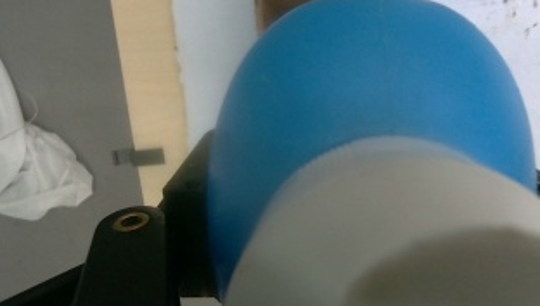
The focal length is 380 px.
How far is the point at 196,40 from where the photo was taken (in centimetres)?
45.2

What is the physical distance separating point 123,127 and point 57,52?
0.299 metres

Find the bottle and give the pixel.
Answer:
(374, 94)

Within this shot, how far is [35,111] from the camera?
49.50 inches

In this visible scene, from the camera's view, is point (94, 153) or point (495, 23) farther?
point (94, 153)

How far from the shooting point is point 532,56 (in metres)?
0.381

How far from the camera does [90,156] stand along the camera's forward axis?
1.256 meters

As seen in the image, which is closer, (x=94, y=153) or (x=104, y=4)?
(x=104, y=4)

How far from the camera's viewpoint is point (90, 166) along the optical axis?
1.263 m

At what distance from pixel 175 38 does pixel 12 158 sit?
40.77 inches

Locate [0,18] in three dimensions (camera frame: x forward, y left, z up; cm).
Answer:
(121.3, 81.5, 41.3)

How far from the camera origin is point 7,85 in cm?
124.2

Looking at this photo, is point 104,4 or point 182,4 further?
point 104,4

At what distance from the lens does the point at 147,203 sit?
1.704ft

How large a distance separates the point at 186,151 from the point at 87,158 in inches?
35.32

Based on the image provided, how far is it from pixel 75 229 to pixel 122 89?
1.640ft

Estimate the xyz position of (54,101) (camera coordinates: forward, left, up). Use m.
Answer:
(1.240, 0.670, 0.164)

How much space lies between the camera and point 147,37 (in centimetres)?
47.3
